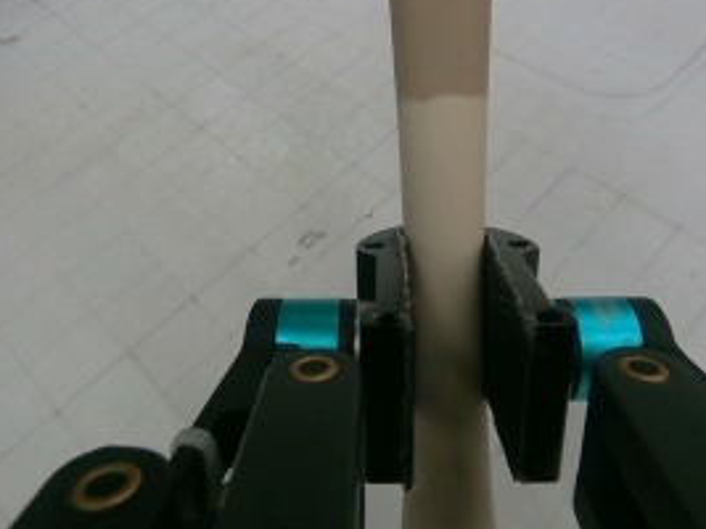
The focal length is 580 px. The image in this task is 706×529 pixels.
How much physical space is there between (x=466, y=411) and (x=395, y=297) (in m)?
0.032

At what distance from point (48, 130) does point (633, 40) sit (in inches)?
9.24

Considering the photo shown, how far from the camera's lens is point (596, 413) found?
0.218 feet

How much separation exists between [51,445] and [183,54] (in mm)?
164

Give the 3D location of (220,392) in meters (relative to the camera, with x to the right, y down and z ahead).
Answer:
(-0.017, 0.016, 0.075)

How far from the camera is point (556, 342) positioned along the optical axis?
0.240ft

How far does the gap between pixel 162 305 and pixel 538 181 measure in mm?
128

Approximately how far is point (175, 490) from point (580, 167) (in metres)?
0.173

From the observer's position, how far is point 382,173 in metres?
0.200

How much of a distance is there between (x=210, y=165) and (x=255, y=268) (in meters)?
0.050

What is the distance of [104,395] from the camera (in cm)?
16.8

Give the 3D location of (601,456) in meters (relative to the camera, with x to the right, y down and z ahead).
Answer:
(0.029, 0.023, 0.067)

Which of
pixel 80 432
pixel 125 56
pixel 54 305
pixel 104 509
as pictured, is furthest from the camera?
pixel 125 56

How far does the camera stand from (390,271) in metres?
0.090

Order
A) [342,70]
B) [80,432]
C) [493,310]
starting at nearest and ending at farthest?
[493,310] < [80,432] < [342,70]

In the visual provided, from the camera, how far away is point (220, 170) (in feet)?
0.687

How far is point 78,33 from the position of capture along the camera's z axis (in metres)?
0.265

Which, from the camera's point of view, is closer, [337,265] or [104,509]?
[104,509]

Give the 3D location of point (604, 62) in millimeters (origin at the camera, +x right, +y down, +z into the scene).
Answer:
(98, -79, 217)

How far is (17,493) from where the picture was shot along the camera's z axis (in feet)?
0.513

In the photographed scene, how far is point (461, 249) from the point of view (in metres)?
0.095

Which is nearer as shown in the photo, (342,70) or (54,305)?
(54,305)

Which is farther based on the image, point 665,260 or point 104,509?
point 665,260
